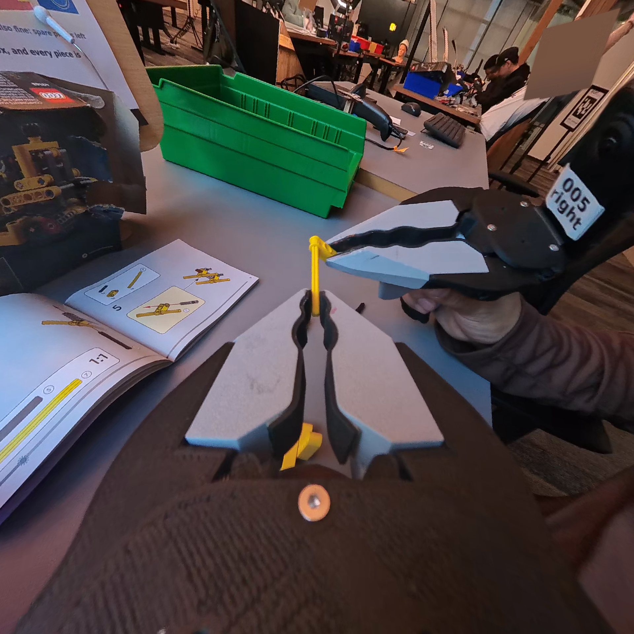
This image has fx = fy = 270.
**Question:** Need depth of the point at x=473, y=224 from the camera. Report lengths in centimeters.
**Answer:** 18.9

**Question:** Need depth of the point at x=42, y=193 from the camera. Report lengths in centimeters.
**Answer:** 18.0

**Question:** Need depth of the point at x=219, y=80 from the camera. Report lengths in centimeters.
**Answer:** 47.5

